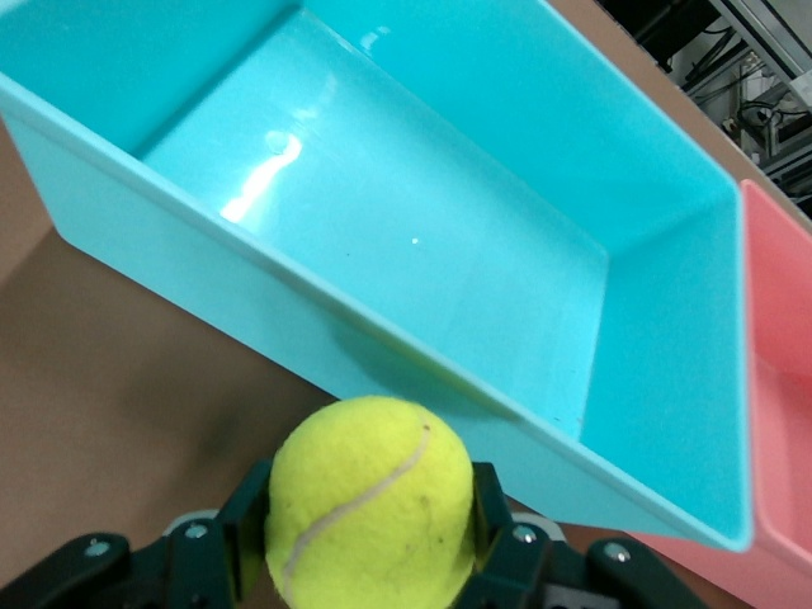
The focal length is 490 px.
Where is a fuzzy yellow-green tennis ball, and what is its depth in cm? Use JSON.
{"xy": [368, 529], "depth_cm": 12.1}
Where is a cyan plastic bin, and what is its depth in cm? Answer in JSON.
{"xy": [421, 199], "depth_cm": 31.7}
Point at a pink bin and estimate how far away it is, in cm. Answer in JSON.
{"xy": [770, 576], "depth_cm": 25.4}
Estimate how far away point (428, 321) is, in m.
0.284
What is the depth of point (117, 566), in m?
0.106
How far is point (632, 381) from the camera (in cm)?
30.1
